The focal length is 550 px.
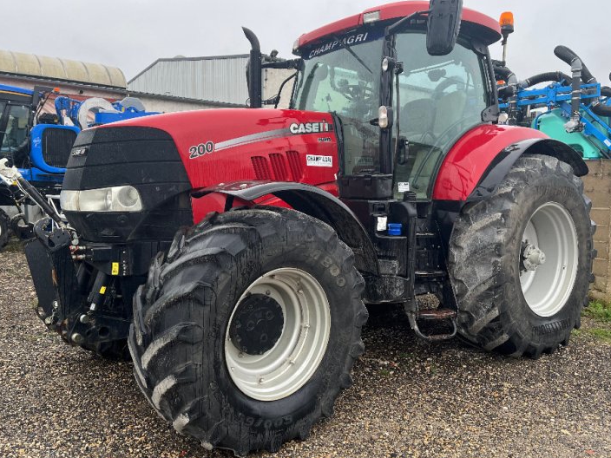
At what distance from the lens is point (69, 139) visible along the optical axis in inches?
361

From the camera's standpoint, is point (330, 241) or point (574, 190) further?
point (574, 190)

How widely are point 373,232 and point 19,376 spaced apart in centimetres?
248

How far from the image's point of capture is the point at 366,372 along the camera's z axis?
3.63m

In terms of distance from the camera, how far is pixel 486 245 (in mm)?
3499

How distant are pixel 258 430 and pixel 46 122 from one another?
339 inches

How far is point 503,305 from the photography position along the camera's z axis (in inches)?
138

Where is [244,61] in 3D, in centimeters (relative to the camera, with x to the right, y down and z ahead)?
(-232, -638, 2071)

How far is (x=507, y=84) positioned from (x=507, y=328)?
7.71ft

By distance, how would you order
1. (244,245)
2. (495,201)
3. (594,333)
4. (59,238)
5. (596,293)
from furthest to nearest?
1. (596,293)
2. (594,333)
3. (495,201)
4. (59,238)
5. (244,245)

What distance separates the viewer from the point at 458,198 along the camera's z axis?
11.8 ft

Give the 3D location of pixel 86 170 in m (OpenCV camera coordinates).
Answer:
(-1.18, -0.31, 2.94)

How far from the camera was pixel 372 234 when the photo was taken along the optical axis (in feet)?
11.5

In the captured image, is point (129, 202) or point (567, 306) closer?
point (129, 202)

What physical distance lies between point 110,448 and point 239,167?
160 centimetres

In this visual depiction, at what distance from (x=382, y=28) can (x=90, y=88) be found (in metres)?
15.3

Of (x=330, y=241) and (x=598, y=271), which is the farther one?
(x=598, y=271)

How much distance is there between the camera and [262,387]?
9.18ft

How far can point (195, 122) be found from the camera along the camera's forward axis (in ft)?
9.96

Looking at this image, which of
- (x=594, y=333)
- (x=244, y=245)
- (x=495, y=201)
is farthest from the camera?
(x=594, y=333)

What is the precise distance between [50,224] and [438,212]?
2.52 metres

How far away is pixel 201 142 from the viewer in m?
3.02

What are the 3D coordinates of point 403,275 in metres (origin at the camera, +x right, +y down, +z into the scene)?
(0.61, 0.29, 3.46)
